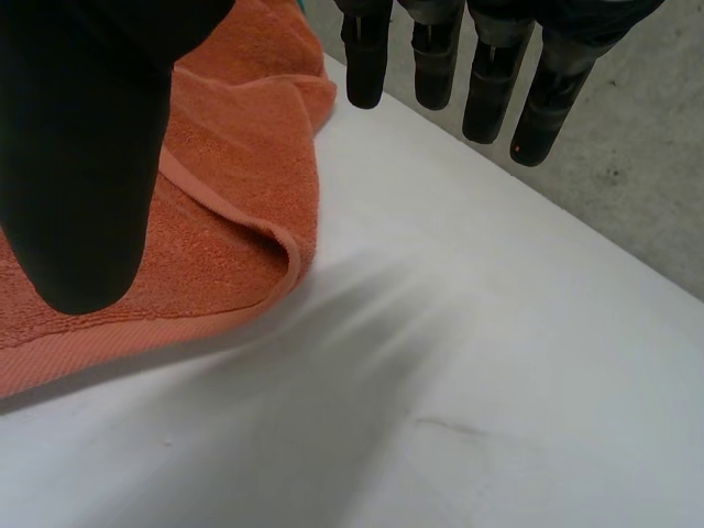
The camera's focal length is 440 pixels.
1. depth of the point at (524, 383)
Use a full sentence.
In camera coordinates, the point at (524, 383) has a depth of 27.5 centimeters.
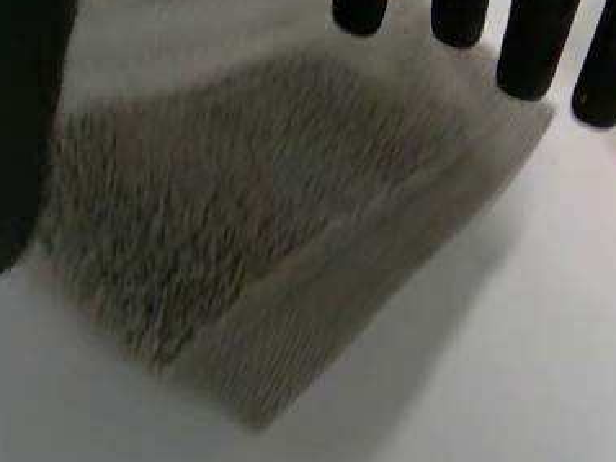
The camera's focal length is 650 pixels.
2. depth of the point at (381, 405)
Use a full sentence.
In camera coordinates, the point at (381, 405) has a depth of 15.4 centimeters.
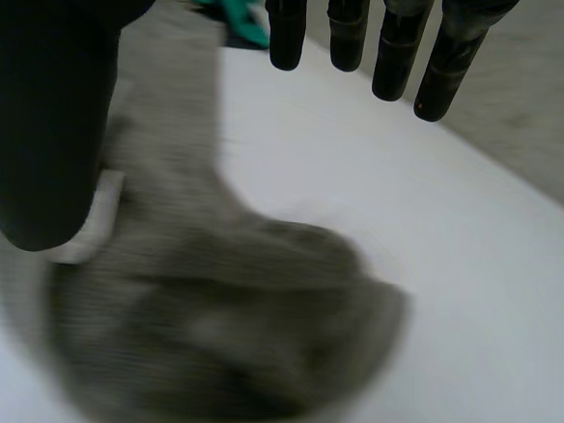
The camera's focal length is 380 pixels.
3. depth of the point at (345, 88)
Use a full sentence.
In camera coordinates, the point at (345, 88) has a depth of 61.1 centimeters.
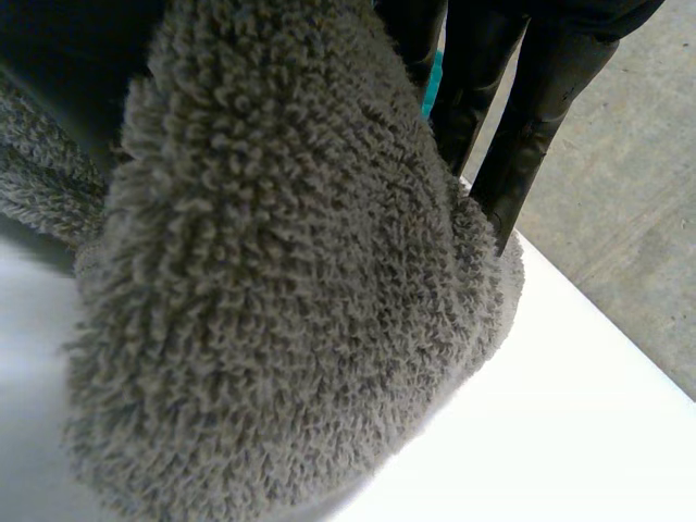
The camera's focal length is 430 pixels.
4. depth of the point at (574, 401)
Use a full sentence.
In camera coordinates, the point at (574, 401) has a depth of 26.0 centimeters.
